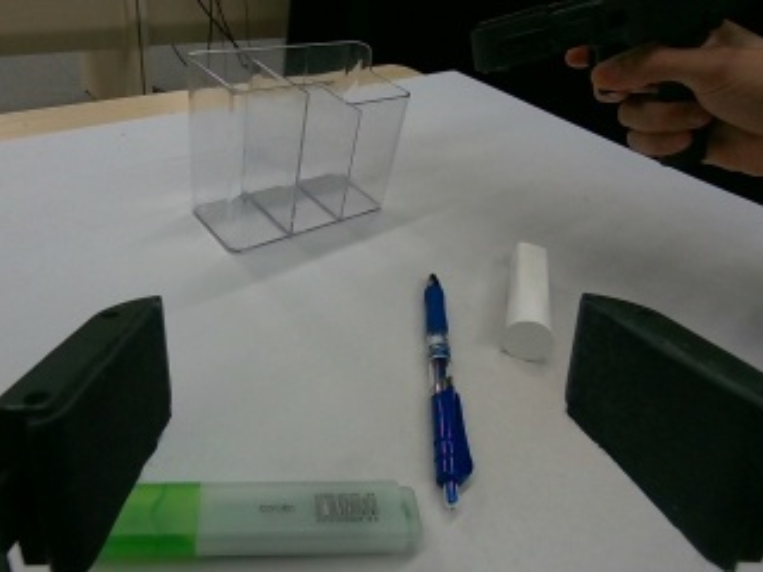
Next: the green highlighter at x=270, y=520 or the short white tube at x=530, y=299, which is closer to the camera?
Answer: The green highlighter.
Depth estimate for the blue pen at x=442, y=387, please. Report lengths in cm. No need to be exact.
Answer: 25 cm.
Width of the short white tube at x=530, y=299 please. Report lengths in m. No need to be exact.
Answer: 0.02 m.
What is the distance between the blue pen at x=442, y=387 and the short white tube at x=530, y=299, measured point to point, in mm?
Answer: 80 mm.
